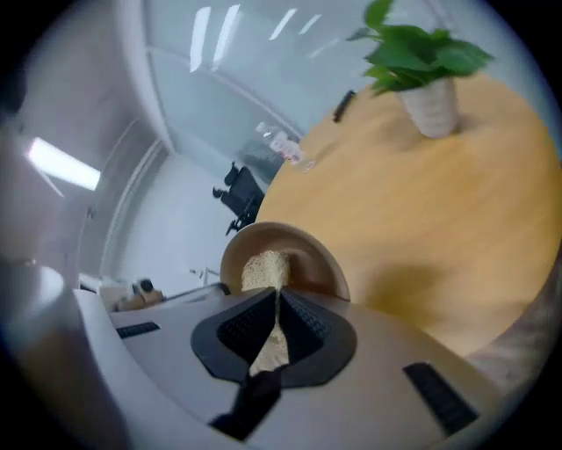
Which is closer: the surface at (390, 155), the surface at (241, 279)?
The surface at (241, 279) sits closer.
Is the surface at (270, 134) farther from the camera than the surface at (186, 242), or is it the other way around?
The surface at (186, 242) is deeper.
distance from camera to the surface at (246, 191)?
That's 165 cm.
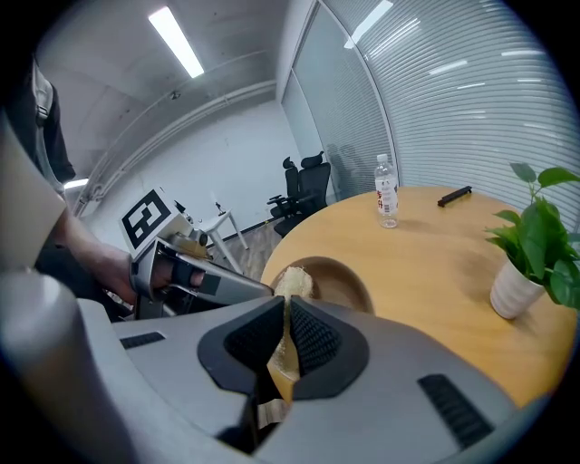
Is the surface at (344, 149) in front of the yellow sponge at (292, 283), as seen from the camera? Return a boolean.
False
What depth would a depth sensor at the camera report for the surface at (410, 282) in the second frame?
Roughly 21 cm.
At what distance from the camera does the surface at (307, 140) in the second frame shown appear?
Roughly 219 cm from the viewpoint.
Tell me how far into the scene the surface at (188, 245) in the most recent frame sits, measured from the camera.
About 14 cm from the camera.
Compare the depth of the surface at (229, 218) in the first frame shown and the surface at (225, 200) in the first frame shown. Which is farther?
The surface at (229, 218) in the first frame shown is farther.
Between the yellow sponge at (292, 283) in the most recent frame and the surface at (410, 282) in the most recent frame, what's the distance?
Best guess: 27 cm.
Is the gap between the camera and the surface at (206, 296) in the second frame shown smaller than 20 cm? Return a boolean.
True
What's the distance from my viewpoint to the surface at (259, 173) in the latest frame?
It's about 287 cm away.
